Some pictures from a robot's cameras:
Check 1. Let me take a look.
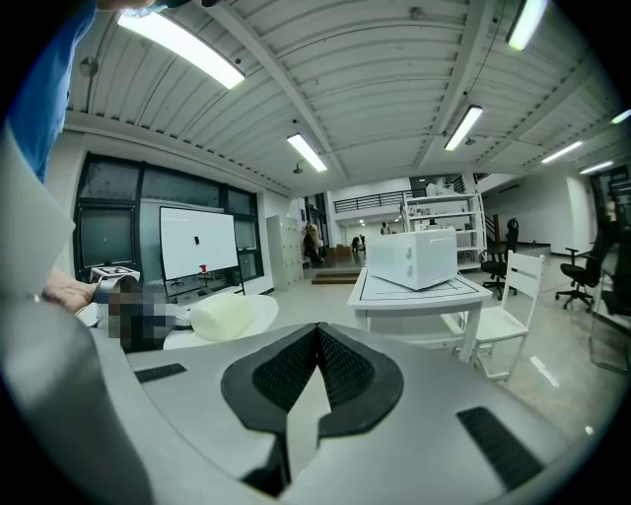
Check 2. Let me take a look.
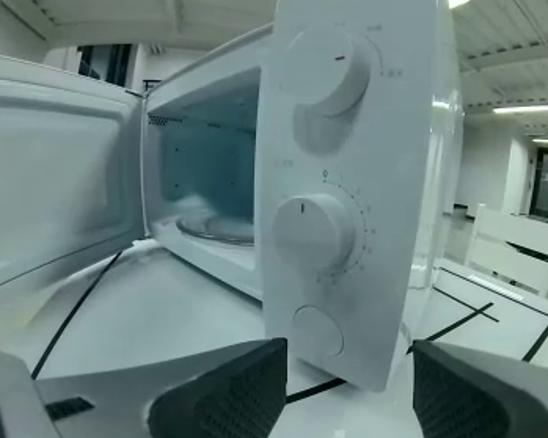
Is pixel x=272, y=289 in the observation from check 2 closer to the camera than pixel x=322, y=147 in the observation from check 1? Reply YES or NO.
YES.
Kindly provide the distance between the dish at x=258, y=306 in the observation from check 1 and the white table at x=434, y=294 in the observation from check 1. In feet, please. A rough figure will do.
2 feet.
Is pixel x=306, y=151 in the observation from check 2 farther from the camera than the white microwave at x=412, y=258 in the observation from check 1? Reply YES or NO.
NO.
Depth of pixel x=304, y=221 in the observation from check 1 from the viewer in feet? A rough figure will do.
18 feet.
